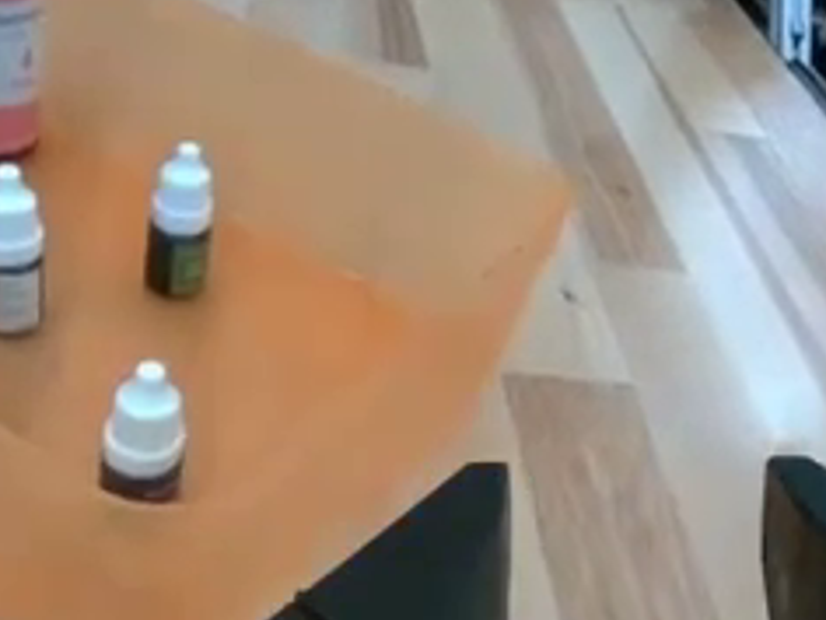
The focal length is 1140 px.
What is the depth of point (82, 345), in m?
0.334
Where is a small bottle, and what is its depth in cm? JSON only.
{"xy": [12, 232], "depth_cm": 30.9}
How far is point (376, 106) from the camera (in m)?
0.357
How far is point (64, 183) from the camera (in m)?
0.398
